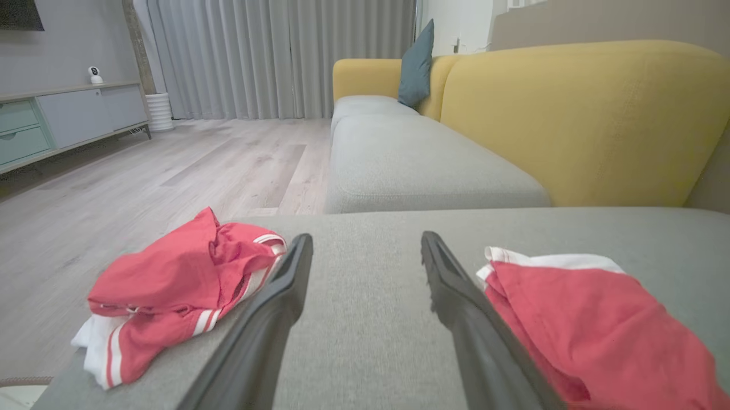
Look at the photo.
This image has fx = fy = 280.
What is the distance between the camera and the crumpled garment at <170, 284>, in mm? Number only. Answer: 261
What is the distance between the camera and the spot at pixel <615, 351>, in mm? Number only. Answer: 190
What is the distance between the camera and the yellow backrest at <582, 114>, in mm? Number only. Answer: 648
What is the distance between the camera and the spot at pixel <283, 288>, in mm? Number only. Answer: 77
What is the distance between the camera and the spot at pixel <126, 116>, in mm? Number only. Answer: 2277
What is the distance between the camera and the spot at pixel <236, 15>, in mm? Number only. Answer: 3088
